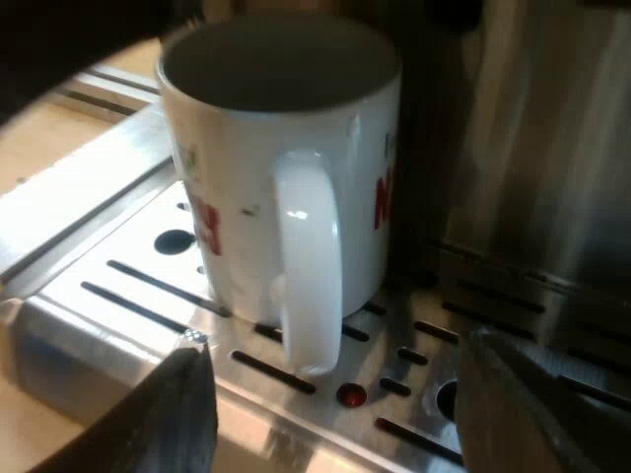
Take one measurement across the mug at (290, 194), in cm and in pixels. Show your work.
Physical size ≈ 7.4 cm
Opposite edges: (193, 216), (393, 171)
Size in the image = sqrt((393 - 193)^2 + (216 - 171)^2) = 205 px
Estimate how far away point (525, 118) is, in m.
0.223
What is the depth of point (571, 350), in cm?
23.2
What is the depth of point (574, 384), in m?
0.220
